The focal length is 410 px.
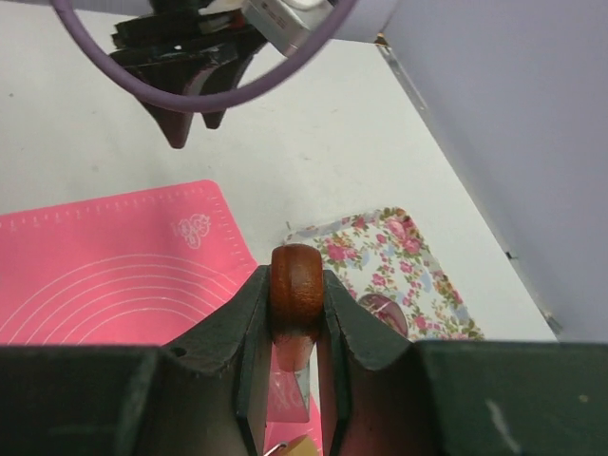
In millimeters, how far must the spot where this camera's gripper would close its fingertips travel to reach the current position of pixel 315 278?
37

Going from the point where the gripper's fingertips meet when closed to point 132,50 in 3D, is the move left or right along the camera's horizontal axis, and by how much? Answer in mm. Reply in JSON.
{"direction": "left", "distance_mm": 113}

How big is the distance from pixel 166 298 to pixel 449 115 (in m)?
0.616

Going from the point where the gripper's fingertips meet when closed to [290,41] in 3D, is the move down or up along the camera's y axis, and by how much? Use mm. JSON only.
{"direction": "up", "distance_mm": 124}

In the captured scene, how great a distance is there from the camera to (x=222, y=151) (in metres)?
0.543

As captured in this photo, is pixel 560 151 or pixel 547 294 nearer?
pixel 560 151

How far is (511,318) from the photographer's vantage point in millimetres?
586

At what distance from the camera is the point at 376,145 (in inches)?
26.60

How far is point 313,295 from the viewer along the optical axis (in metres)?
0.111

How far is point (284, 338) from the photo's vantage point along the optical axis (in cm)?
11.8

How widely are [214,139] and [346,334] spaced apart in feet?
1.640

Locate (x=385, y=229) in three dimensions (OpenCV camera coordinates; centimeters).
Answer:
(11.4, 0.2, 57.9)

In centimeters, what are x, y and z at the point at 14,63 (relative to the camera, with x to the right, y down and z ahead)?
(-34.9, -19.9, 49.1)

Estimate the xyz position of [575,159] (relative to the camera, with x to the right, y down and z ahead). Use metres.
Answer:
(0.392, -0.100, 0.591)

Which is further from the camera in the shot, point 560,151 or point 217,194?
point 560,151

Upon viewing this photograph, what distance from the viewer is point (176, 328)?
401mm

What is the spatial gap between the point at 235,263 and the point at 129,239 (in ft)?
0.373

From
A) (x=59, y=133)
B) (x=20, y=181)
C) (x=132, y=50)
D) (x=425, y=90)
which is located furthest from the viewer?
(x=425, y=90)

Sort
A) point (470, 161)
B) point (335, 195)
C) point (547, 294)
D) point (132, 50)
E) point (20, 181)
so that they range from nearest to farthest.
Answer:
1. point (132, 50)
2. point (20, 181)
3. point (335, 195)
4. point (547, 294)
5. point (470, 161)

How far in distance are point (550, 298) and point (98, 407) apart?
0.749 meters

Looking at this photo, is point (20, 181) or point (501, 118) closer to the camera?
point (20, 181)

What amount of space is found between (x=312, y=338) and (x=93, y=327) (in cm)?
32.6

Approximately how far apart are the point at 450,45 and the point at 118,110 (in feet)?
1.916

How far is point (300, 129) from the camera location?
62.4cm

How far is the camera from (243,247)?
479 millimetres

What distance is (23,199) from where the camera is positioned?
0.410 metres

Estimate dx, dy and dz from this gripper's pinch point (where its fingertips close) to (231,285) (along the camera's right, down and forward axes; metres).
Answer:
(-0.075, 0.044, 0.298)
